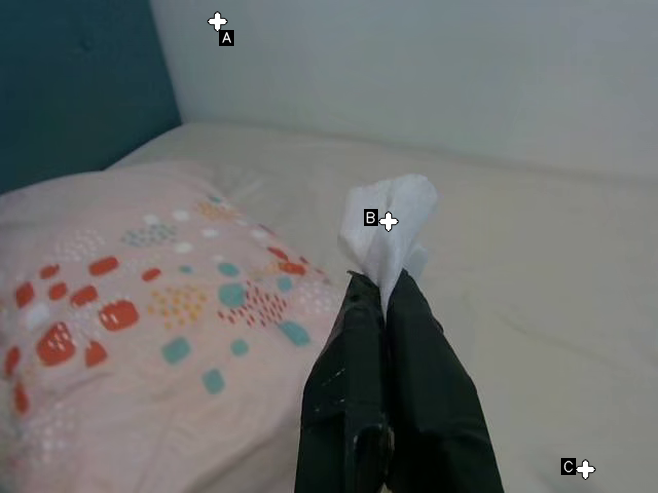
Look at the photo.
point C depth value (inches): 16.3
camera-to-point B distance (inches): 3.8
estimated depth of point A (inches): 38.0
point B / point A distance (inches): 41.2
